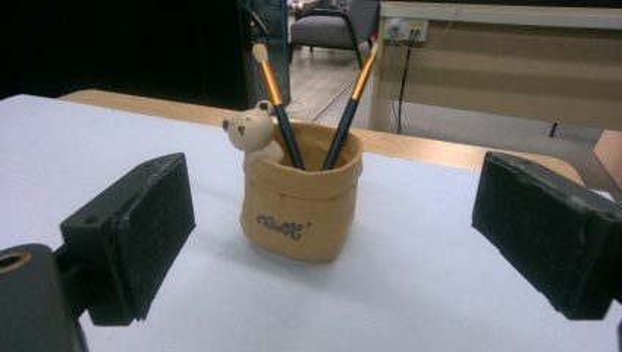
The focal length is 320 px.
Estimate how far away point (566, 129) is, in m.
1.977
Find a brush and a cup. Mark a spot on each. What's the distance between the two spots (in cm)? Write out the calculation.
Brush: at (297, 159), depth ≈ 21.9 cm
Cup: at (297, 217), depth ≈ 20.0 cm
Offset in the image plane ≈ 3.8 cm
Depth offset = 21.9 − 20.0 = 1.9 cm
Distance = √(offset in the image plane² + depth offset²) = √(3.8² + 1.9²) = 4.2 cm
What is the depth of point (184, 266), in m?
0.222
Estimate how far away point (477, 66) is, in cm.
127.6
